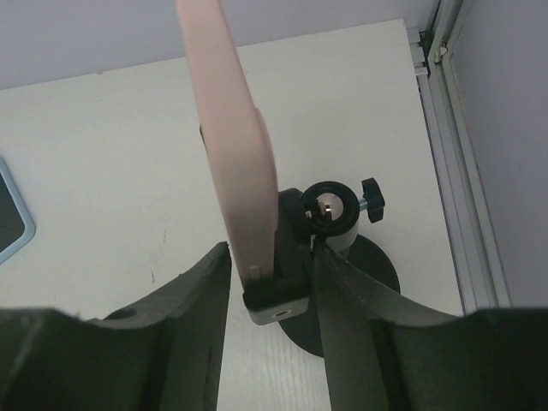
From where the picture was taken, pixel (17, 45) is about 0.412 m away.
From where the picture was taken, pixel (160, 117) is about 0.410 m away.
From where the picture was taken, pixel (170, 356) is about 0.067 m away.
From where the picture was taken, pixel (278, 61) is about 0.401 m away.
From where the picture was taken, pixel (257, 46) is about 0.415 m away.
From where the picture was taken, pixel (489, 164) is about 0.322 m away.
